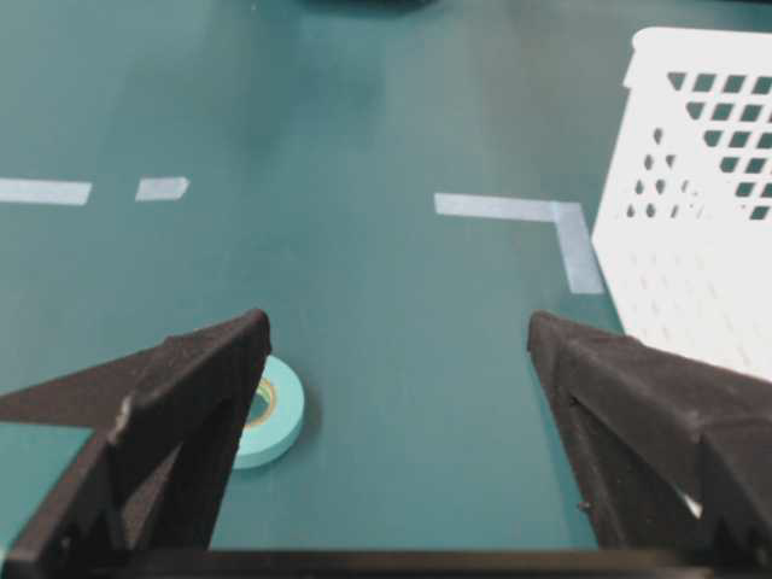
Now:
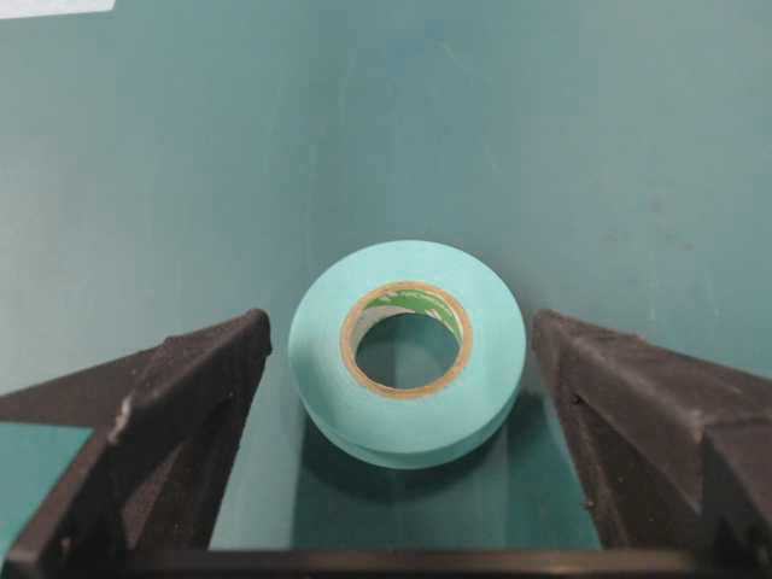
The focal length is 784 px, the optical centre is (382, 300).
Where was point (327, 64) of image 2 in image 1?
[216, 252]
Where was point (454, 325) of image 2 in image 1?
[268, 396]
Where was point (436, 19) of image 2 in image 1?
[282, 234]
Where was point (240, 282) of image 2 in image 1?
hidden
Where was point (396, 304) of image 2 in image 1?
hidden
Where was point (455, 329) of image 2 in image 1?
[268, 399]
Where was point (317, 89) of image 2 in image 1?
[208, 266]
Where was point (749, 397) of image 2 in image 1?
on the gripper
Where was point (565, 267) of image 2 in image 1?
[333, 374]
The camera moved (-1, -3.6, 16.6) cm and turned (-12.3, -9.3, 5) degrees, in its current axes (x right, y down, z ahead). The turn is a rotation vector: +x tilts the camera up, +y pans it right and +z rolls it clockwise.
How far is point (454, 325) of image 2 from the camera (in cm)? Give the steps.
Match in image 1: (268, 396)
Lens distortion: small
Corrected for the turn = (268, 396) rotated by (12.3, 9.3, -5) degrees = (398, 231)
Parallax in y = 231 − 325 = -94 px
Pixels from centre = 231 − 300 = -69 px
Depth = (focal length × move down − pixels from centre × move ahead) / parallax = (784 × (-3.6) − (-69) × 16.6) / (-94) = (-2822.4 − (-1145.4)) / (-94) = -1677 / (-94) = 17.8 cm
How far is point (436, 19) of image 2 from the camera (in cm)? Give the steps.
Match in image 1: (282, 234)
Lens distortion: small
Corrected for the turn = (282, 234) rotated by (12.3, 9.3, -5) degrees = (396, 64)
Parallax in y = 64 − 19 = 45 px
Pixels from centre = 64 − 300 = -236 px
Depth = (focal length × move down − pixels from centre × move ahead) / parallax = (784 × (-3.6) − (-236) × 16.6) / 45 = (-2822.4 − (-3917.6)) / 45 = 1095.2 / 45 = 24.3 cm
